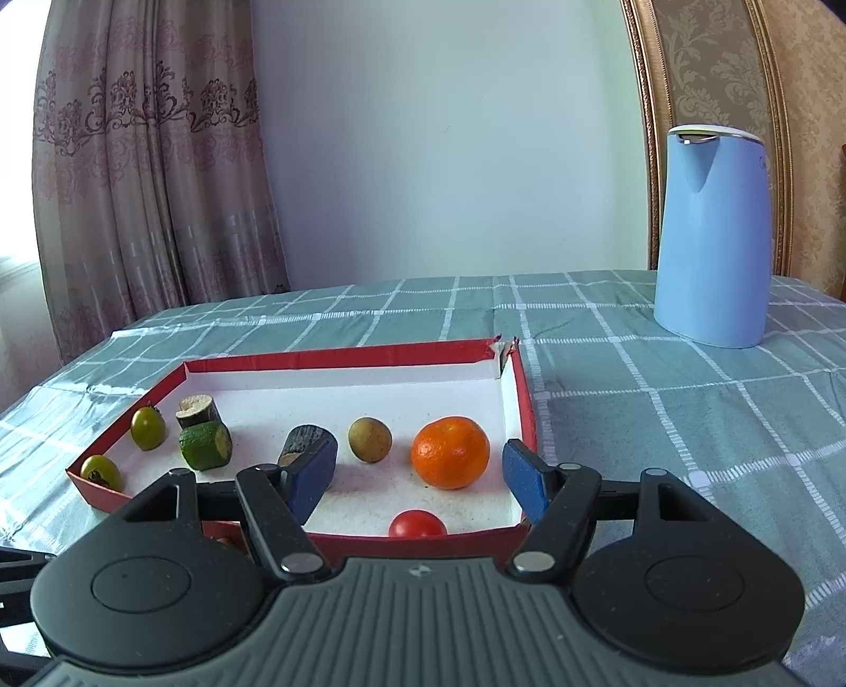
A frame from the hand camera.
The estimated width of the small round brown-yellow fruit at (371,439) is 27 millimetres.
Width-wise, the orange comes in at 44 millimetres.
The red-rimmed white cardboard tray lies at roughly 332 millimetres from the camera.
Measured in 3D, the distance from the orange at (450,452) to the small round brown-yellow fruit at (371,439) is 56 millimetres.
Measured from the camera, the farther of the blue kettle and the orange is the blue kettle.
